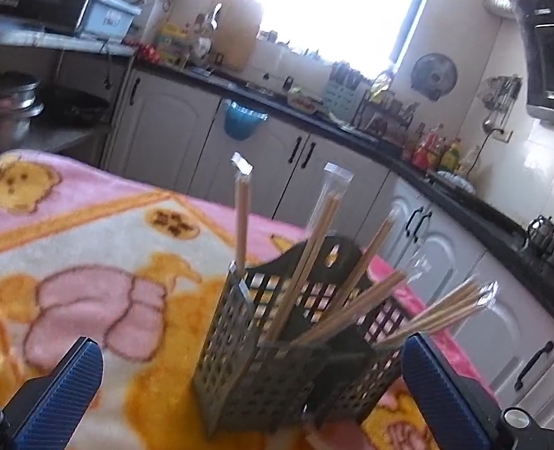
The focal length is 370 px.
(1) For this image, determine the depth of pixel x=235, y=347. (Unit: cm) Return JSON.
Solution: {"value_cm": 24.1}
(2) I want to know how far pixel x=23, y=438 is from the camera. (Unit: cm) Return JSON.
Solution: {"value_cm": 5.5}
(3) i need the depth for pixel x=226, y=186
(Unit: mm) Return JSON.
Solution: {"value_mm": 1648}
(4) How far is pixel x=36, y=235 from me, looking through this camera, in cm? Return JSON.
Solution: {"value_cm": 37.5}
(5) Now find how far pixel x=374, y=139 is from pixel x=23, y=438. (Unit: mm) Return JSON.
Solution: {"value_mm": 1868}
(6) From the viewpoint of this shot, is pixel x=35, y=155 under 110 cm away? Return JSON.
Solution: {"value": true}
